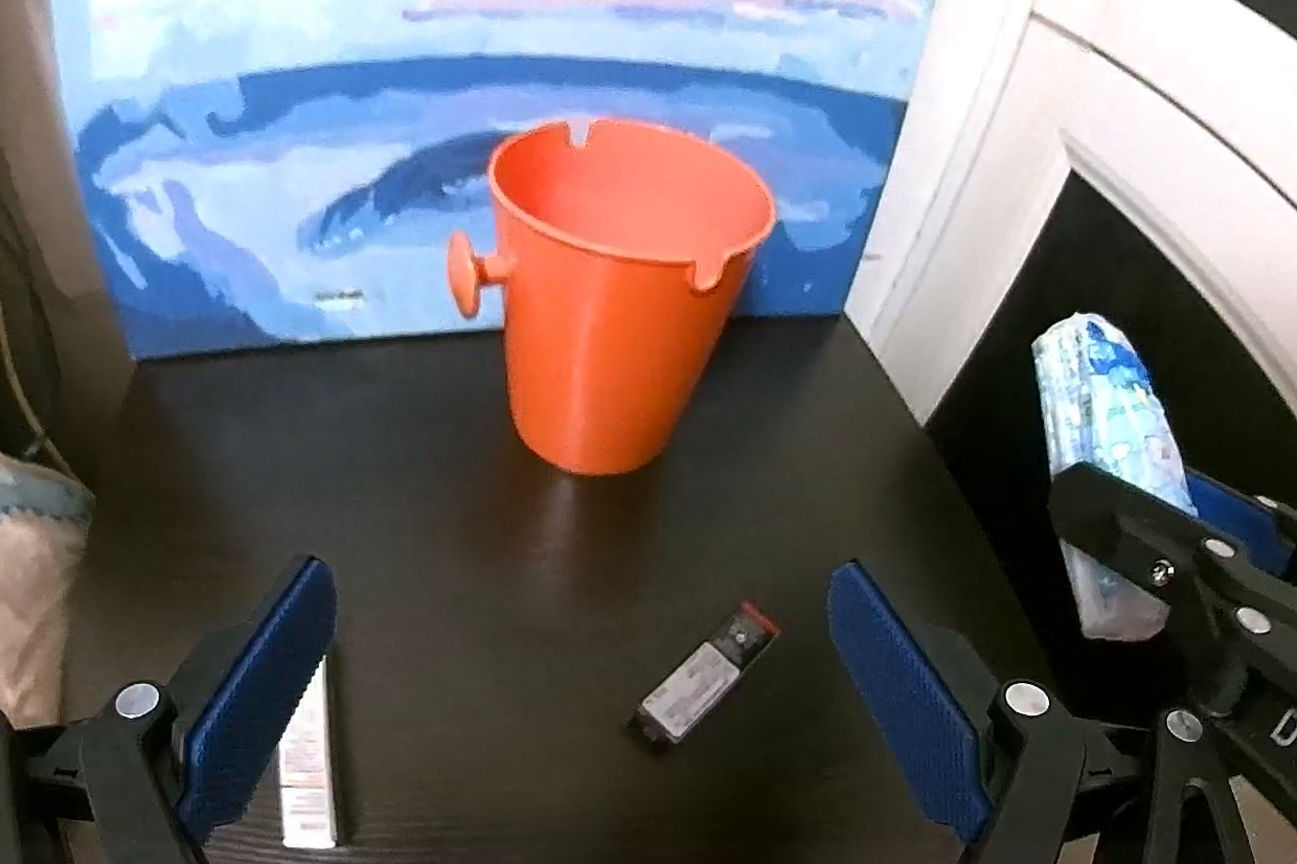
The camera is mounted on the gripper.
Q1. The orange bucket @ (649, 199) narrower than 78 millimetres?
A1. no

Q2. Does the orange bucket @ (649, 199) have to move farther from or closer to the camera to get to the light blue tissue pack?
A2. closer

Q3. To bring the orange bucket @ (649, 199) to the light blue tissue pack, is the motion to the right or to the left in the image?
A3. right

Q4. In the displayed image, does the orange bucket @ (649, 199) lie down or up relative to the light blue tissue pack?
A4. up

